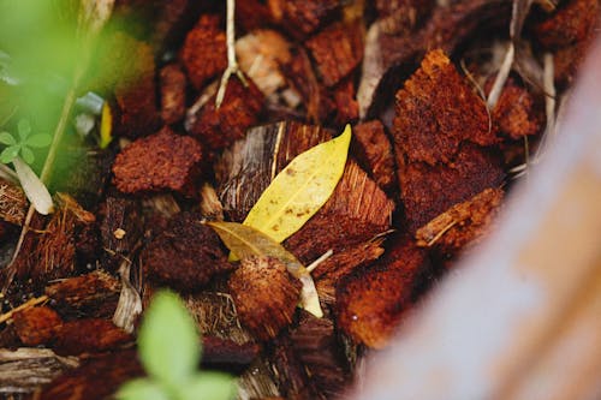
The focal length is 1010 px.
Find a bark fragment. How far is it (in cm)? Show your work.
Position in the image: (441, 142)
Opposite edges: (439, 51), (441, 212)
Size in pixels = sqrt((441 - 439)^2 + (212 - 51)^2) = 161 px
Actual size ≈ 6.8 cm
Depth = focal length * actual size / size in pixels = 1010 * 6.8 / 161 = 42.7 cm
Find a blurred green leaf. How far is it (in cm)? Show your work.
Position in the image: (168, 340)
Opposite edges: (164, 291), (174, 387)
Size in pixels = sqrt((174 - 164)^2 + (387 - 291)^2) = 97 px
Actual size ≈ 3.6 cm
Depth = focal length * actual size / size in pixels = 1010 * 3.6 / 97 = 37.5 cm
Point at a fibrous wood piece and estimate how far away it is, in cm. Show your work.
Position in the image: (380, 294)
Opposite edges: (350, 335), (416, 246)
Size in pixels = sqrt((416 - 350)^2 + (335 - 246)^2) = 111 px
Actual size ≈ 4.4 cm
Depth = focal length * actual size / size in pixels = 1010 * 4.4 / 111 = 40.0 cm
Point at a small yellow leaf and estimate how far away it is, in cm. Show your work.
Position in the image: (271, 249)
Opposite edges: (213, 221), (322, 312)
Size in pixels = sqrt((322 - 213)^2 + (312 - 221)^2) = 142 px
Actual size ≈ 5.9 cm
Depth = focal length * actual size / size in pixels = 1010 * 5.9 / 142 = 42.0 cm
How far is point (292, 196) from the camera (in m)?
0.423
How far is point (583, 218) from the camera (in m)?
0.355
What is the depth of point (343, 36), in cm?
46.6
